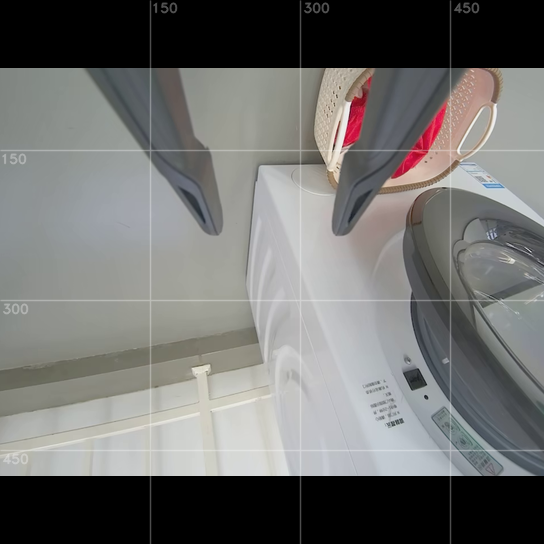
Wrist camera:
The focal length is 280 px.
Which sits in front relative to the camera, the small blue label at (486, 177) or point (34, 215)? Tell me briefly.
That would be point (34, 215).
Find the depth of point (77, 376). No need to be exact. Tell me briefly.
The depth is 1041 millimetres.
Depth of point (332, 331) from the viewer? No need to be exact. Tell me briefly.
354 millimetres or so.
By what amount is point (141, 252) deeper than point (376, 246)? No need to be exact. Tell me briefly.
Depth difference is 276 millimetres.
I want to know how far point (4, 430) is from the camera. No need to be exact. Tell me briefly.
It's 1139 millimetres away.
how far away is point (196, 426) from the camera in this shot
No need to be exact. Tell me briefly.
About 1203 millimetres from the camera.
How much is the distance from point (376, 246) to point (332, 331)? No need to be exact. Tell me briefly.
I get 184 millimetres.
